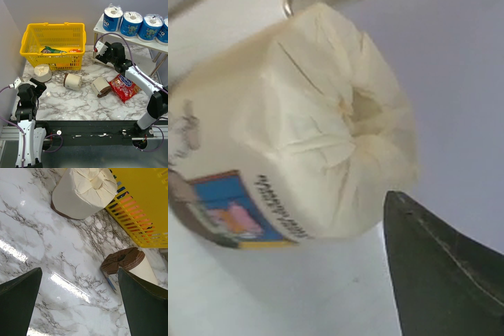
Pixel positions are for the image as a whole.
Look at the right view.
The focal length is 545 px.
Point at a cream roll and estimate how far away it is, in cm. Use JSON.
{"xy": [291, 131], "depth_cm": 24.6}
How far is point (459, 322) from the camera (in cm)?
8.5
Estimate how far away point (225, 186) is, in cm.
27.3
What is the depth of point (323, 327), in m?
0.39
